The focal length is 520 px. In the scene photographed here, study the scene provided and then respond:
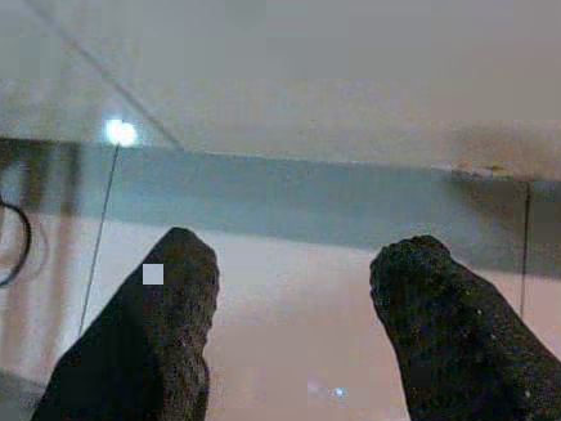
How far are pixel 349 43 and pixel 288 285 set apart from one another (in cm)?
39.7

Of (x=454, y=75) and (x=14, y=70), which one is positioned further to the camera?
(x=14, y=70)

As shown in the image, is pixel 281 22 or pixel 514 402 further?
pixel 281 22

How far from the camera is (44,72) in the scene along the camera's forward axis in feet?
1.53

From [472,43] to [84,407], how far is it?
310 mm

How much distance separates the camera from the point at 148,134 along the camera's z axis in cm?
60.1

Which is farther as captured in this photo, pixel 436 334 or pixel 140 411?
pixel 436 334

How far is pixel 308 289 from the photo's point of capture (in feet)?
2.19

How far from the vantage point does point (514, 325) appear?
0.237ft

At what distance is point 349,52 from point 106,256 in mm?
510

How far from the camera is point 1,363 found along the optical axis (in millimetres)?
723

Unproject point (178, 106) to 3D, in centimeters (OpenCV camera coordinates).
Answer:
(-9.9, -10.0, 49.7)

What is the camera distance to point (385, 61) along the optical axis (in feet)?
1.14

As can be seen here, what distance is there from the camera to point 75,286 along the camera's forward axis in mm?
727

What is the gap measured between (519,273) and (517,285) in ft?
0.05

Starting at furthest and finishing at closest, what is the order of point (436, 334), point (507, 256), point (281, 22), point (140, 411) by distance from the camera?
point (507, 256), point (281, 22), point (436, 334), point (140, 411)

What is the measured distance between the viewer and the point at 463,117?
1.382 feet

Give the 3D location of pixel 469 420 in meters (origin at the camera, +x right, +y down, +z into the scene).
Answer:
(0.025, 0.028, 0.070)

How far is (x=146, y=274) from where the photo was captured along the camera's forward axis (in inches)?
3.24

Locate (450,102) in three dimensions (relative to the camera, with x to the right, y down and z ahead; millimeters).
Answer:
(129, -82, 397)

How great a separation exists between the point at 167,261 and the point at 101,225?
69.2 cm

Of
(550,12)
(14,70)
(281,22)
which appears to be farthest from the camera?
(14,70)

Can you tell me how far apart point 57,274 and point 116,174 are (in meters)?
0.17
